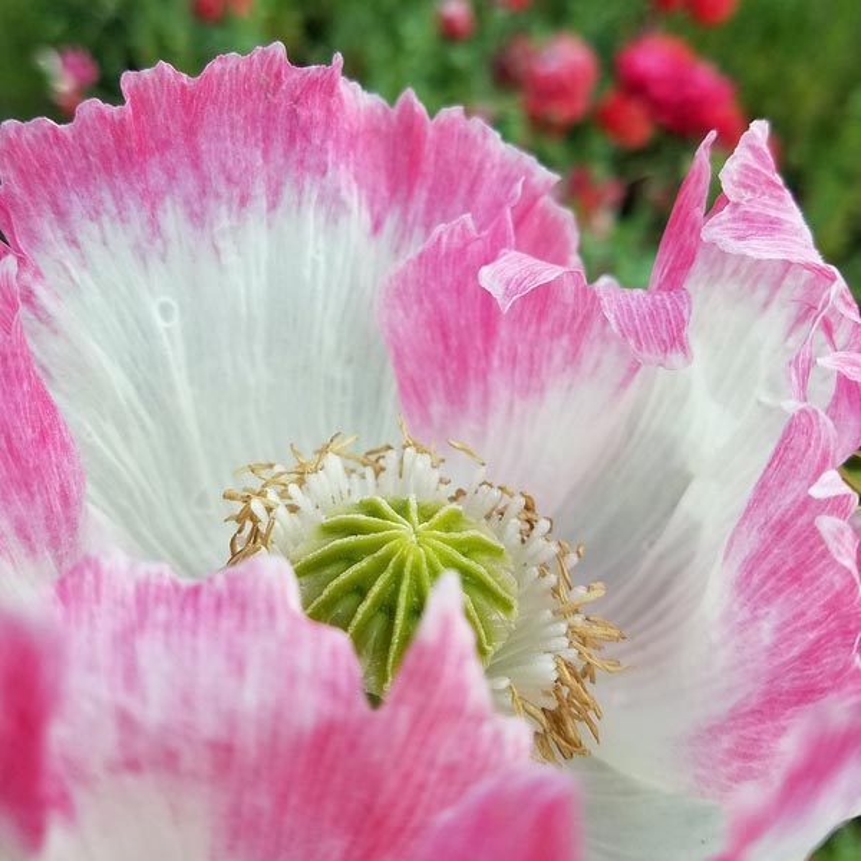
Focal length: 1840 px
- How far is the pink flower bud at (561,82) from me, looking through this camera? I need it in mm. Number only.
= 663
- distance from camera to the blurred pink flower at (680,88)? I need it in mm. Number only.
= 663
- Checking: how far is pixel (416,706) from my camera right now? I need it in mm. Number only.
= 193
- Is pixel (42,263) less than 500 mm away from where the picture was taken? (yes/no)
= yes
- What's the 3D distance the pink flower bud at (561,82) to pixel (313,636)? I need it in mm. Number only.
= 496
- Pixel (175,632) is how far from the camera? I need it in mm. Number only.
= 195
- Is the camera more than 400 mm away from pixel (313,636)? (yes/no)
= no
